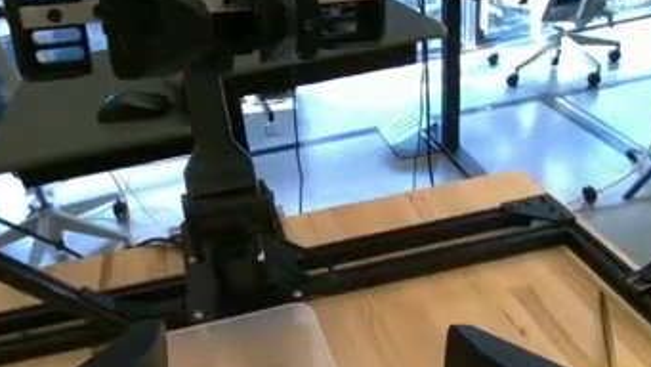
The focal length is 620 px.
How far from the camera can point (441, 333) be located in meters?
0.607

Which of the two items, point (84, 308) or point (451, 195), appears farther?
point (451, 195)

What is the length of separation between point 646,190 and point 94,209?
2.179 meters

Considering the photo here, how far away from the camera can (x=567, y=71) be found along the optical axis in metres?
3.590

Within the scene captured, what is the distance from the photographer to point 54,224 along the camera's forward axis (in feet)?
7.528

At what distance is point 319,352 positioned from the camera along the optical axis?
0.523 meters

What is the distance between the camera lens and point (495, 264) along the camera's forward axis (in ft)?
2.288

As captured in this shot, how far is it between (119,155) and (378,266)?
50.4cm

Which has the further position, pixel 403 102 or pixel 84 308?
pixel 403 102

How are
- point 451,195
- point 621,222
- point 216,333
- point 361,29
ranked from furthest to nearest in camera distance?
point 621,222
point 451,195
point 216,333
point 361,29

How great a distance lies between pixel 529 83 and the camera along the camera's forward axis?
3.516 meters

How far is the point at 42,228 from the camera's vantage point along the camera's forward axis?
2297 mm

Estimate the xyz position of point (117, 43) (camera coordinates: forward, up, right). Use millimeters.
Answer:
(274, 62, -93)

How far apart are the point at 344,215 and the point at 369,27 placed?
494 millimetres

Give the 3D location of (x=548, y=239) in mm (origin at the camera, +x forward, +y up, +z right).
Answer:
(717, -65, 248)

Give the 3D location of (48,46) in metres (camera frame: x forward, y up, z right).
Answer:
(0.283, 0.064, -0.130)

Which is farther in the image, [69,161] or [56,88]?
[56,88]

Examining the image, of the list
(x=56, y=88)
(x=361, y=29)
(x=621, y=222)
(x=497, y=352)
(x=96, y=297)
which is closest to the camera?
(x=497, y=352)

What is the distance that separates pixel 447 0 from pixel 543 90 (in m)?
1.086

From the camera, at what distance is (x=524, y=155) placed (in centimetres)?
279.7

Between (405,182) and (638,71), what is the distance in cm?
167.6

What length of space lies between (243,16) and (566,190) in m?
2.396

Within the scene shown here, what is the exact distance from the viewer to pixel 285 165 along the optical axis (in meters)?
2.887
